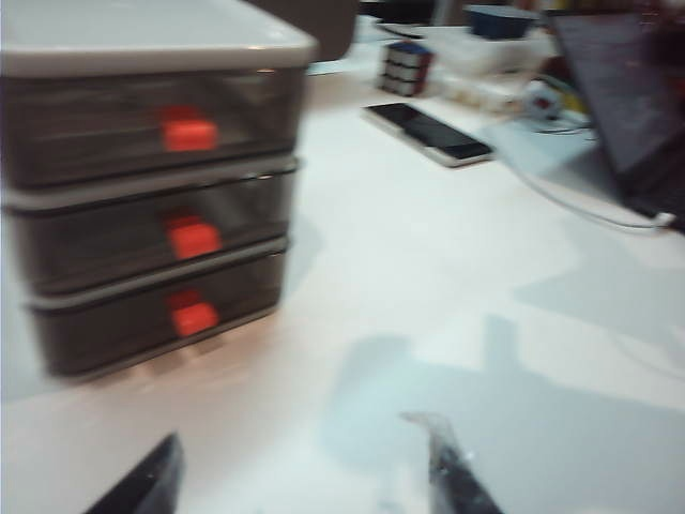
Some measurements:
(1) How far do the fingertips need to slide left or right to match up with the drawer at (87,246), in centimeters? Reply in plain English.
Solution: With respect to the gripper tips, the lateral displacement of the drawer at (87,246) is 10.6 centimeters left.
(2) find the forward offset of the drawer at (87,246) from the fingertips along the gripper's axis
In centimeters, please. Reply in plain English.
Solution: Ignoring sideways offset, the drawer at (87,246) is ahead of the fingertips along the approach axis by 12.1 centimeters.
